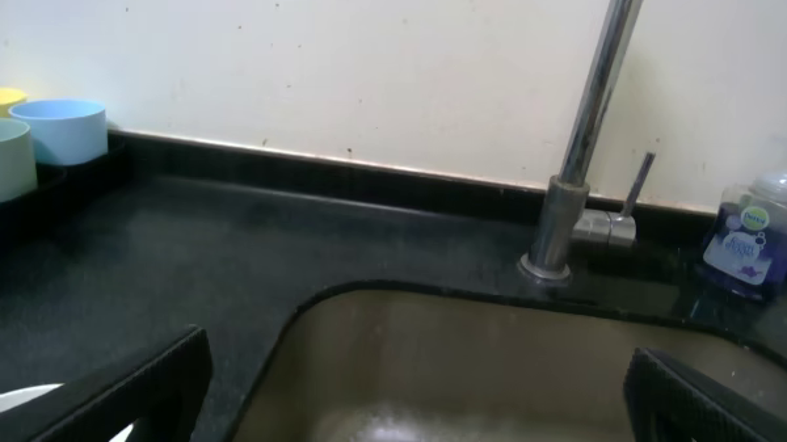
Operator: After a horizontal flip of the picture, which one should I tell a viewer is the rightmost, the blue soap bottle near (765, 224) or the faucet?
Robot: the faucet
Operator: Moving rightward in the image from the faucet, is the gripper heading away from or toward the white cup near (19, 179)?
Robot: away from
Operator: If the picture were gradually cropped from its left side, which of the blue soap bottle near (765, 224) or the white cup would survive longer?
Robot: the blue soap bottle
